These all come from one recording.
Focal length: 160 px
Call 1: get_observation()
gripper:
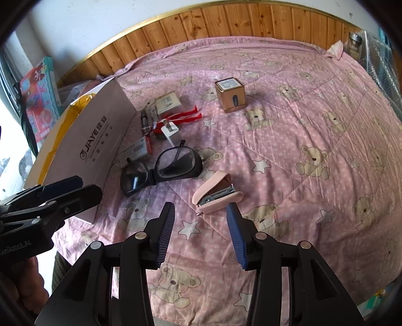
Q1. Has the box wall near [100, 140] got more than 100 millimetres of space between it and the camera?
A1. yes

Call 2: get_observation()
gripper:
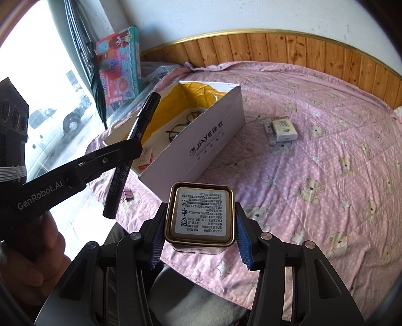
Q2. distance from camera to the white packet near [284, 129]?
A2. 328 millimetres, roughly.

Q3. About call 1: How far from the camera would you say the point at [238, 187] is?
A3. Approximately 201 millimetres.

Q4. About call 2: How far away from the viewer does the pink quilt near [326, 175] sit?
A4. Approximately 249 millimetres.

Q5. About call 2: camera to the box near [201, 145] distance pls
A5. Close to 304 millimetres.

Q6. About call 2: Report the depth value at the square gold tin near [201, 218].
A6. That's 98 millimetres.

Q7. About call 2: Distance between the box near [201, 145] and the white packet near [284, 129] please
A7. Approximately 210 millimetres.

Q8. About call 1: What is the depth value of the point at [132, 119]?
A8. I'd say 365 millimetres.

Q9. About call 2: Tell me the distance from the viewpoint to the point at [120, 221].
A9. Around 328 millimetres.

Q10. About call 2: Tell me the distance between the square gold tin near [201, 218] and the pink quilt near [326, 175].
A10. Around 313 millimetres, point to point.

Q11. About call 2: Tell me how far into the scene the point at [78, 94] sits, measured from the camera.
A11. 3117 millimetres, roughly.

